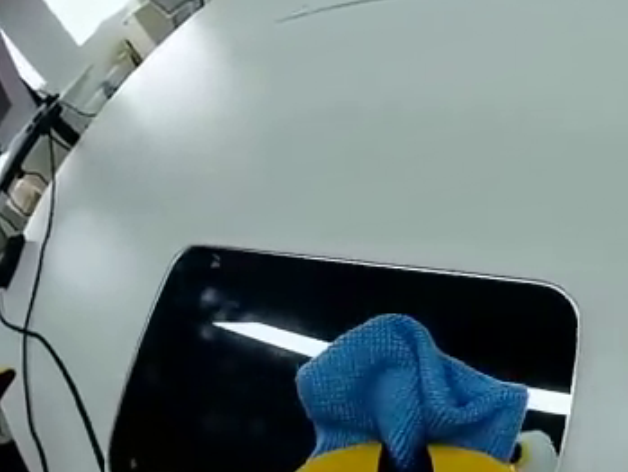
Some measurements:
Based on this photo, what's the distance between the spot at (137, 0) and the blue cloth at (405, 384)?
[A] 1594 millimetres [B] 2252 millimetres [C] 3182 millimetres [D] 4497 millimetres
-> D
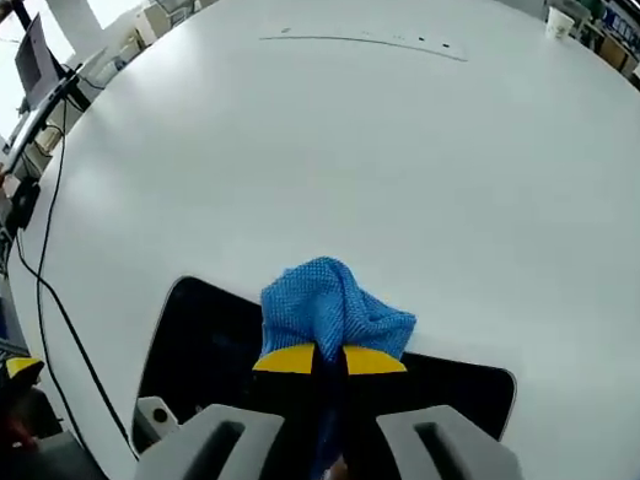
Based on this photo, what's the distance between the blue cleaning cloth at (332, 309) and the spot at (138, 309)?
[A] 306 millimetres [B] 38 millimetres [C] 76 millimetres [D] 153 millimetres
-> D
